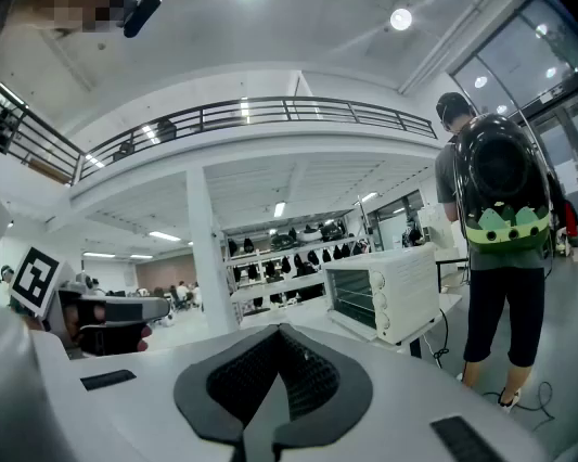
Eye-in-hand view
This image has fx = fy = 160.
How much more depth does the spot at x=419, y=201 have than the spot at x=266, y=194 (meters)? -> 0.57 m.
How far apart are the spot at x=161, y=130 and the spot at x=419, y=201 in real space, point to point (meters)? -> 6.24 m.
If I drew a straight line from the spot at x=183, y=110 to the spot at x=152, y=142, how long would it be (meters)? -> 0.72 m.
